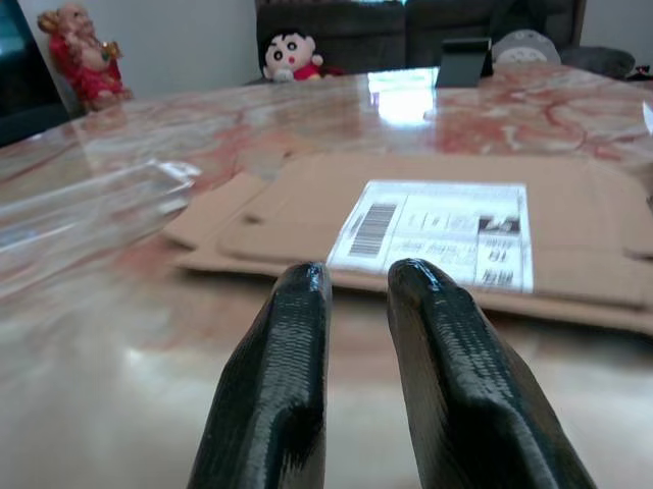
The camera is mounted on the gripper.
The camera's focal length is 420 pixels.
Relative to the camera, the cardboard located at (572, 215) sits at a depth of 23 cm.
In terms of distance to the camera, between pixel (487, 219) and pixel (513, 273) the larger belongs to pixel (487, 219).
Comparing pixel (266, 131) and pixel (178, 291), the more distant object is pixel (266, 131).
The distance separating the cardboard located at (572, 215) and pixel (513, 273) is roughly 7 cm.
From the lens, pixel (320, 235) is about 24 cm away.
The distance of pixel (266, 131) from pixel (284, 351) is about 47 cm.
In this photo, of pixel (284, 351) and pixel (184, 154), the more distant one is pixel (184, 154).
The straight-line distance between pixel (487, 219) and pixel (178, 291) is 18 cm.
